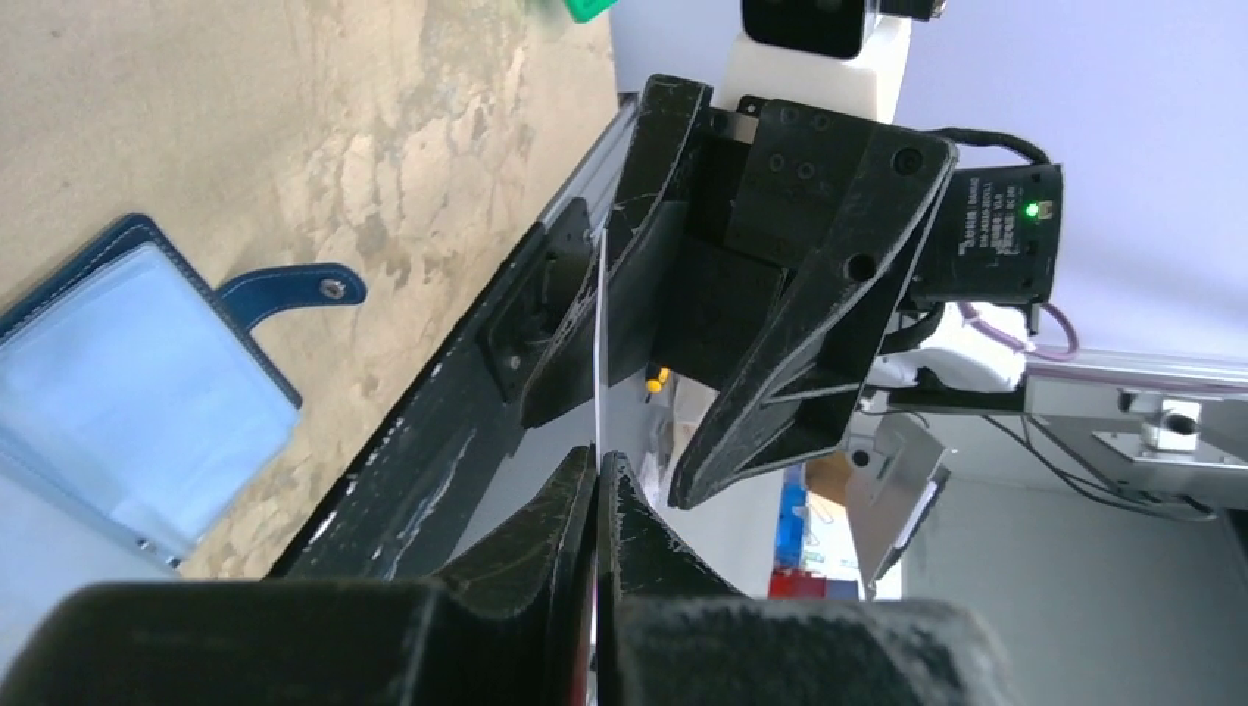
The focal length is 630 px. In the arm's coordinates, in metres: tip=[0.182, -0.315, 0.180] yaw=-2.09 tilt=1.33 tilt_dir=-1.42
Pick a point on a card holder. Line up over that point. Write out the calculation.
Card holder: at (149, 403)
Spot straight below the gripper: (106, 403)
Gap right in the picture ~ 0.012 m
Gap up in the picture ~ -0.003 m
Picture right, in the arm's axes = (cos(yaw), sin(yaw)) = (cos(-2.09), sin(-2.09)) = (-0.496, -0.868)
Picture up, in the arm's axes = (-sin(yaw), cos(yaw)) = (0.868, -0.496)
Move = gap right * picture right + gap up * picture up = 0.012 * (-0.496, -0.868) + (-0.003) * (0.868, -0.496) = (-0.009, -0.009) m
Target = tip + move = (0.182, -0.315) + (-0.009, -0.009) = (0.173, -0.324) m
Length of the move = sqrt((-0.009)**2 + (-0.009)**2) = 0.013 m
Lined up to begin with (within 0.02 m)? 0.013 < 0.02, so yes
